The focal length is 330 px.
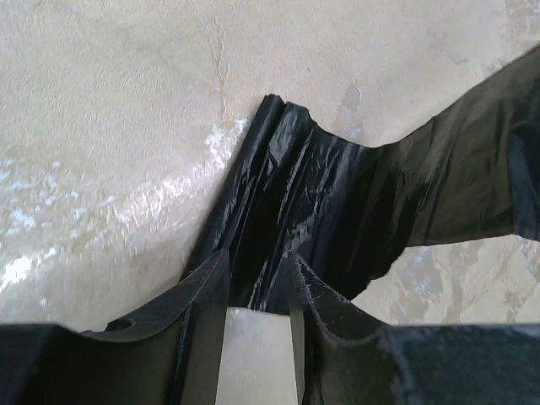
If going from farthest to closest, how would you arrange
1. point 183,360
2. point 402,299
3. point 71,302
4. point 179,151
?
point 402,299
point 179,151
point 71,302
point 183,360

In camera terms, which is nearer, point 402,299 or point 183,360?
point 183,360

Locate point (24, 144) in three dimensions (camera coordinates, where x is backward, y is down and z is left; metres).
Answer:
(-0.148, -0.027, 0.114)

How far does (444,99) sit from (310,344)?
264 mm

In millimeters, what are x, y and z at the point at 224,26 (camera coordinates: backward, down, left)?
(-194, -106, 31)

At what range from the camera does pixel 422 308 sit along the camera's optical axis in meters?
0.232

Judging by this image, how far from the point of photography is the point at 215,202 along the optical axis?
0.180m

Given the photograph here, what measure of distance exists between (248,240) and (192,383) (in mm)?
105

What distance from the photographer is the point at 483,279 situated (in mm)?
262

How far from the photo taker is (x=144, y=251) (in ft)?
0.535

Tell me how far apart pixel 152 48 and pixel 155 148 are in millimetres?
55

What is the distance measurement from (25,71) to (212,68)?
8.9 cm

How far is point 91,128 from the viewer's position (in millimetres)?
160

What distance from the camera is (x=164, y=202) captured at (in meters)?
0.169

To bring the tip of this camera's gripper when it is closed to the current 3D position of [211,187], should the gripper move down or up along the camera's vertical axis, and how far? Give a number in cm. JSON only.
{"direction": "up", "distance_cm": 3.4}

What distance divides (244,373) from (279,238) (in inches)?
2.96

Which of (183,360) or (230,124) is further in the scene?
(230,124)

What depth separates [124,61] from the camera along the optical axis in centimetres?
16.9

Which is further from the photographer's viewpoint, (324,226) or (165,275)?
(324,226)

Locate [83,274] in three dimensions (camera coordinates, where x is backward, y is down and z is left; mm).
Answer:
(-151, 32, 89)

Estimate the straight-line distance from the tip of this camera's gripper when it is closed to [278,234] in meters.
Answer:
0.041

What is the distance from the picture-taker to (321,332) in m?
0.065

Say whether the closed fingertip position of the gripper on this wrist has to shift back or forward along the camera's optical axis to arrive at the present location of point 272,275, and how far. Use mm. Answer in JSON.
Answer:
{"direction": "forward", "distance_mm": 37}

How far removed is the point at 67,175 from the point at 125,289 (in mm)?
61

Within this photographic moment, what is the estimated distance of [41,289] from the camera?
5.67 inches

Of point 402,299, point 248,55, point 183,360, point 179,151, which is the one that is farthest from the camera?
point 402,299

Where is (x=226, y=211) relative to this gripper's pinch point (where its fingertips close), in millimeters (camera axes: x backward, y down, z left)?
(-28, -21, 18)
